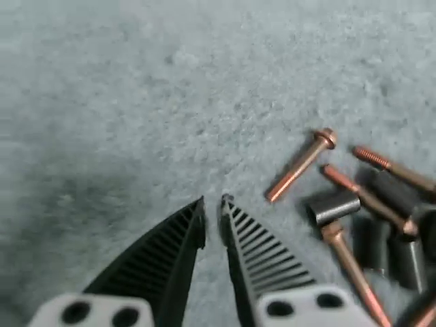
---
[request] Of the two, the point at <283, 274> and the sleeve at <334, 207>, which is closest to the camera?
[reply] the point at <283, 274>
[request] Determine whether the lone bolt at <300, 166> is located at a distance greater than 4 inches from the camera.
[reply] yes
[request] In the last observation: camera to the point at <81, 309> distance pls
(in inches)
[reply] about 2.9 inches
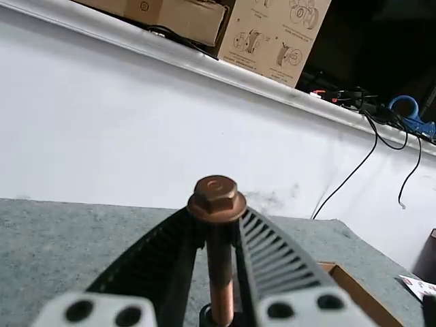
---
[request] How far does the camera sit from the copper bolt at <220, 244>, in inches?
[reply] about 4.8 inches
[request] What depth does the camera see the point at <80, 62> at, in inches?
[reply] about 20.6 inches
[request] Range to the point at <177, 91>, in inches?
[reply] about 24.0 inches
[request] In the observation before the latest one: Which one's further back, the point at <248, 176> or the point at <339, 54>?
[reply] the point at <339, 54>
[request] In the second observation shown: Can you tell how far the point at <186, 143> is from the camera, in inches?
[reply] about 25.9 inches
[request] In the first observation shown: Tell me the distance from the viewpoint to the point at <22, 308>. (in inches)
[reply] about 9.1 inches
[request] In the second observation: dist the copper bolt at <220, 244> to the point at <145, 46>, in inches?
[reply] about 19.4 inches
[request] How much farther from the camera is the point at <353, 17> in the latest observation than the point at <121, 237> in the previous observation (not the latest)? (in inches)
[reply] 27.3 inches
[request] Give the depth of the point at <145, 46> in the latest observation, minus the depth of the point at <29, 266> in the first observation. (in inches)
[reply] 11.4 inches
